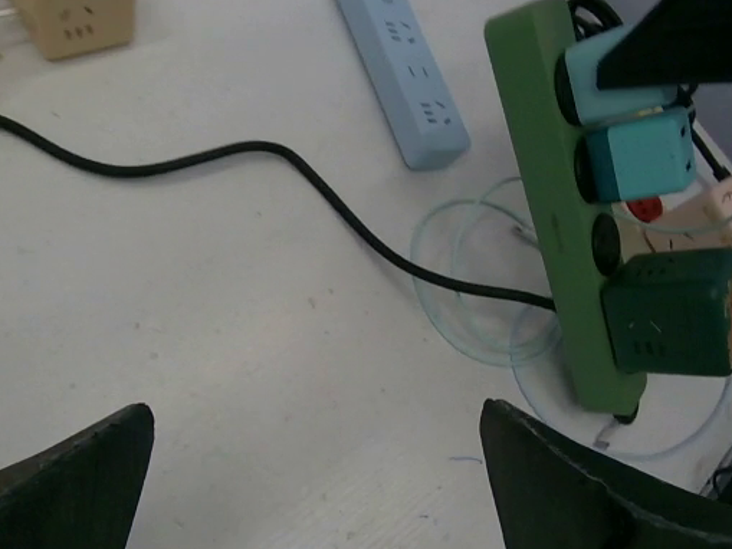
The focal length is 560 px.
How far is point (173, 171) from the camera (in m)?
0.34
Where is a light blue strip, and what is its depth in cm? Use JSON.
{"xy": [400, 65], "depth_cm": 39.1}
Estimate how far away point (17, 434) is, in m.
0.27
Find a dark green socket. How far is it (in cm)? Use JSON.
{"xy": [535, 127], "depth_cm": 29.3}
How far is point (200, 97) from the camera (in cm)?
36.2
